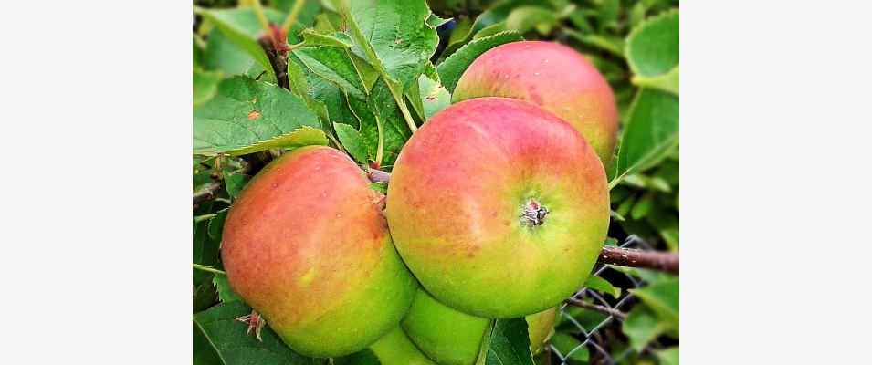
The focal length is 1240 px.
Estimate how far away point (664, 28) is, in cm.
40.7
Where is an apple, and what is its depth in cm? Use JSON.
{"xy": [498, 207], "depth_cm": 42.4}
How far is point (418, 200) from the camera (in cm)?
43.0
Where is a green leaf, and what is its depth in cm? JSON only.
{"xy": [253, 119], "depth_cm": 48.0}
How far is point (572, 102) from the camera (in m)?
0.47
